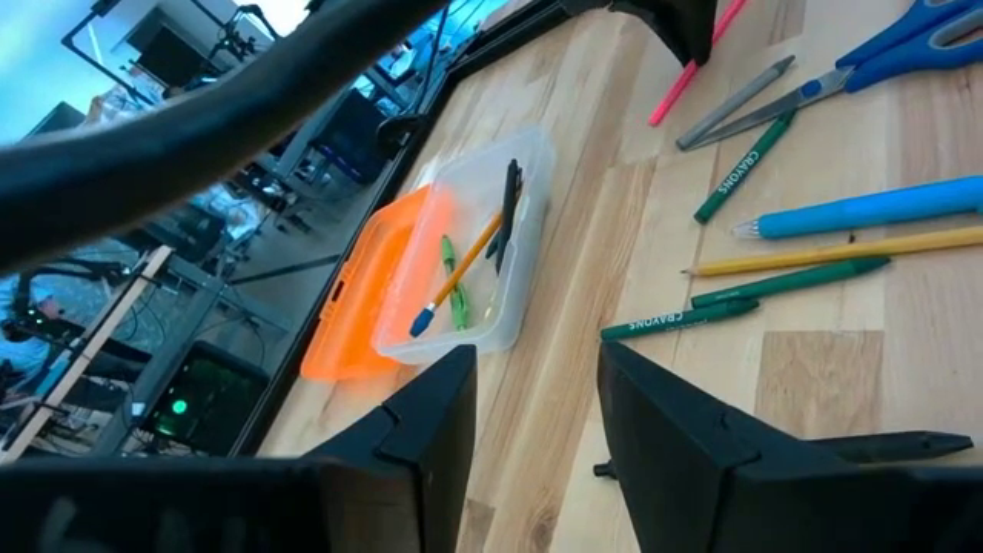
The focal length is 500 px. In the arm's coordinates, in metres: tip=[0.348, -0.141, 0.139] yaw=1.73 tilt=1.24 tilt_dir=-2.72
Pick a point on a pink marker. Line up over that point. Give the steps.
Pink marker: pixel (691, 66)
Where the gripper would land: (756, 552)
Error right in the image ≈ 0.079 m, ignoring height (the point only appears left of the landing spot because of the viewpoint)
Error up in the image ≈ 0.331 m
Image right, in the arm's axes = (cos(yaw), sin(yaw)) = (cos(1.73), sin(1.73)) = (-0.159, 0.987)
Image up, in the arm's axes = (-sin(yaw), cos(yaw)) = (-0.987, -0.159)
Move = error right × image right + error up × image up = 0.079 × (-0.159, 0.987) + 0.331 × (-0.987, -0.159) = (-0.339, 0.025) m
New position = tip + move = (0.348, -0.141) + (-0.339, 0.025) = (0.009, -0.116) m
Length of the move = √((-0.339)² + 0.025²) = 0.340 m
Lined up to begin with (within 0.02 m)? 0.340 ≥ 0.02, so no
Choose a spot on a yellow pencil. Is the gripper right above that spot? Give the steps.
Yellow pencil: pixel (957, 240)
Where the gripper would land: (756, 552)
Error right in the image ≈ 0.119 m
Error up in the image ≈ 0.090 m
Image right, in the arm's axes = (cos(yaw), sin(yaw)) = (cos(1.73), sin(1.73)) = (-0.159, 0.987)
Image up, in the arm's axes = (-sin(yaw), cos(yaw)) = (-0.987, -0.159)
Move = error right × image right + error up × image up = 0.119 × (-0.159, 0.987) + 0.090 × (-0.987, -0.159) = (-0.108, 0.103) m
New position = tip + move = (0.348, -0.141) + (-0.108, 0.103) = (0.240, -0.038) m
Length of the move = √((-0.108)² + 0.103²) = 0.149 m
Lined up (within 0.02 m)? 0.149 ≥ 0.02, so no
